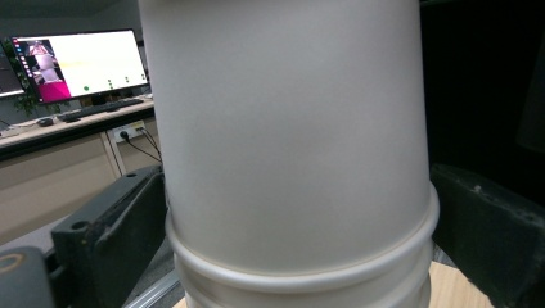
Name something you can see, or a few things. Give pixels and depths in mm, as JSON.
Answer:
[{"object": "lit monitor", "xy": [79, 66], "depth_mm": 1518}]

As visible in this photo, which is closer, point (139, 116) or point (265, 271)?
point (265, 271)

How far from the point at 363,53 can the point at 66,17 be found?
5.432m

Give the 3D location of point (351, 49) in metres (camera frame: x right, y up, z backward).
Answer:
(0.014, 0.019, -0.050)

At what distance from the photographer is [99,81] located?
1587 mm

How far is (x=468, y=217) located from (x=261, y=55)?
0.068 meters

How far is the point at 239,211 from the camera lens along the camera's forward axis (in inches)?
2.21

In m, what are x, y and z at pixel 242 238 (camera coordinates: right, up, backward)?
(-0.006, -0.017, -0.057)

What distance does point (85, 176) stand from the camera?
1.350 meters

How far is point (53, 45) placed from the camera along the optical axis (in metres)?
1.439

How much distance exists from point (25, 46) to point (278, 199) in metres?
1.898

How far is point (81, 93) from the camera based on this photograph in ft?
5.094

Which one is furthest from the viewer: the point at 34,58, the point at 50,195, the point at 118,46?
the point at 118,46

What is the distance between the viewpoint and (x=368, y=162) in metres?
0.054

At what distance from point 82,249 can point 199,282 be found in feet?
0.086

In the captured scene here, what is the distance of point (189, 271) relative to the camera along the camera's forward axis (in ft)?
0.226

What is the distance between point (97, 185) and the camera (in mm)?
1398

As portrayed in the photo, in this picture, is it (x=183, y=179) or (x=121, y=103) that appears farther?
(x=121, y=103)
